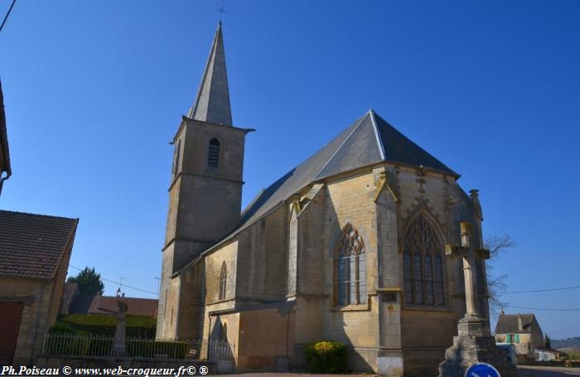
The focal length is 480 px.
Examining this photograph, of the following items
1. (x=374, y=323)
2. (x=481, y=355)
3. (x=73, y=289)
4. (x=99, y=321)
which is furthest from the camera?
(x=73, y=289)

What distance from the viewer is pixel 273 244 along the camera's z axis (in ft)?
60.3

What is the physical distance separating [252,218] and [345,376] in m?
11.5

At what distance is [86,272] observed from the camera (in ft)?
217

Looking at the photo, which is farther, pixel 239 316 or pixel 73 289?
pixel 73 289

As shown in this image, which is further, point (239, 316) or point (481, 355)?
point (239, 316)

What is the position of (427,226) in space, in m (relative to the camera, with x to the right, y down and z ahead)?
(4.53, 1.26, 15.85)

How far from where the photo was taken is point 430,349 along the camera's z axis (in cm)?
1438

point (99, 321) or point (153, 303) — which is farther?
point (153, 303)

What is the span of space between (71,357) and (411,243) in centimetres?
1065

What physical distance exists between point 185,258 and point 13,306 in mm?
10921

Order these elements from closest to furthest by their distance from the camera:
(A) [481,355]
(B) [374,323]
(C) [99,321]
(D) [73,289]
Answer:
(A) [481,355]
(B) [374,323]
(C) [99,321]
(D) [73,289]

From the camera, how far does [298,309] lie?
15367 mm

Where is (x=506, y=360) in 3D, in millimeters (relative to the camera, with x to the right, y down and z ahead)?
(4801, 3800, 10633)

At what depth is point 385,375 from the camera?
13.5 meters

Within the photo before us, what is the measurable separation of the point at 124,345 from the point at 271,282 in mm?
5592

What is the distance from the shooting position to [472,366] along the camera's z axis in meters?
4.46

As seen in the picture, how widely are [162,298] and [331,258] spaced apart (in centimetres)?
1327

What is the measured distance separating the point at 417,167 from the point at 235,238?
7101mm

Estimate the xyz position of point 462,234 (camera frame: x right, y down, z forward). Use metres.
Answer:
(4.19, 1.10, 11.63)

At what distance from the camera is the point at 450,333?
14992 mm

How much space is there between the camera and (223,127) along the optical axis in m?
28.0

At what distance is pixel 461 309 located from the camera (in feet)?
49.5
